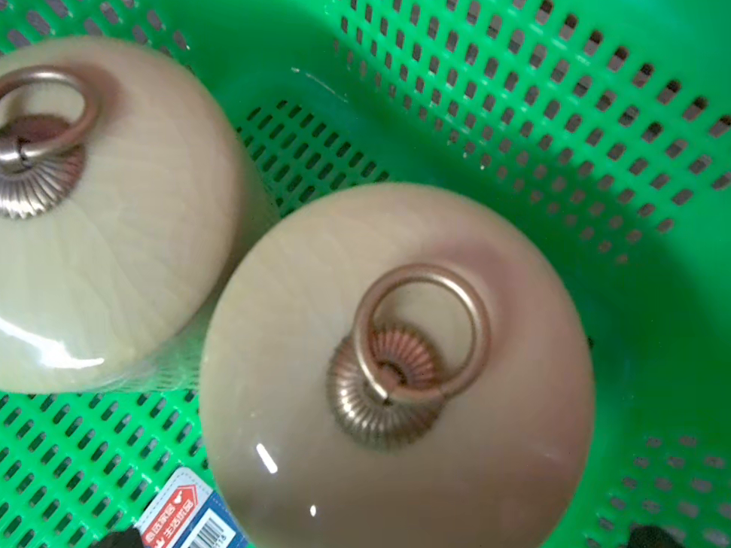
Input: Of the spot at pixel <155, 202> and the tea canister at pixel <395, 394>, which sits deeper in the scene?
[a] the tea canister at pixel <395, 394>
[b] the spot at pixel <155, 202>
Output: b
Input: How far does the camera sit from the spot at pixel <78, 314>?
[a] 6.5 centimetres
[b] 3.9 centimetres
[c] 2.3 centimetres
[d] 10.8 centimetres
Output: d
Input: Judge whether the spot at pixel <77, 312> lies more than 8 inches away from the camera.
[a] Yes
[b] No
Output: b
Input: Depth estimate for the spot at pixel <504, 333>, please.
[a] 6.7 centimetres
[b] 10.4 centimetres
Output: b
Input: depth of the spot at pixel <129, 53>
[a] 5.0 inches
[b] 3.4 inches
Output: a
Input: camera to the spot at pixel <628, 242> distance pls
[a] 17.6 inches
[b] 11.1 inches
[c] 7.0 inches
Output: c
